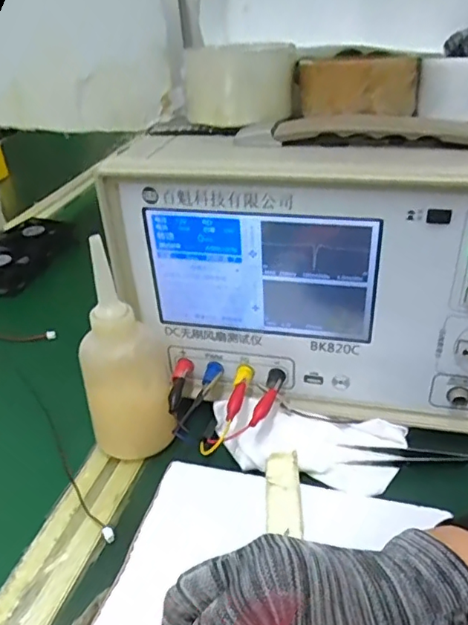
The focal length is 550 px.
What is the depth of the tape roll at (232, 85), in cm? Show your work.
Edges: (183, 85), (291, 85)
Real size ≈ 8.0 cm
Size in the image = 291 − 183 = 108 px
Distance from the camera = focal length × real size ÷ size in the image = 550 × 8.0 ÷ 108 = 40.7 cm
